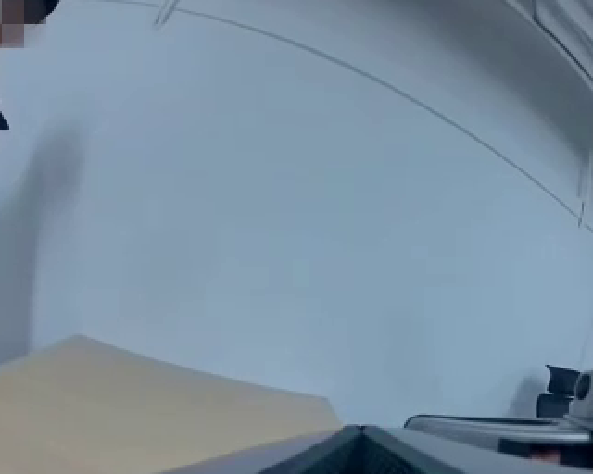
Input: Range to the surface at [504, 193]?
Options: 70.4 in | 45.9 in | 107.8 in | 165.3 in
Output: 45.9 in
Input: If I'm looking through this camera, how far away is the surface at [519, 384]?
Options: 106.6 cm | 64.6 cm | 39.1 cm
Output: 106.6 cm
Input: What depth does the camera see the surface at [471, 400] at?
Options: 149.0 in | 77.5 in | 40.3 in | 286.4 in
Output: 40.3 in
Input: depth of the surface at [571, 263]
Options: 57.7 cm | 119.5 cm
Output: 119.5 cm
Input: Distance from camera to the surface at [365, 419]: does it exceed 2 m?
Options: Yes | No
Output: No
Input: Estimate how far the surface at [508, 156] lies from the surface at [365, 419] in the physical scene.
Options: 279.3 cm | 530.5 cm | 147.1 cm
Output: 147.1 cm
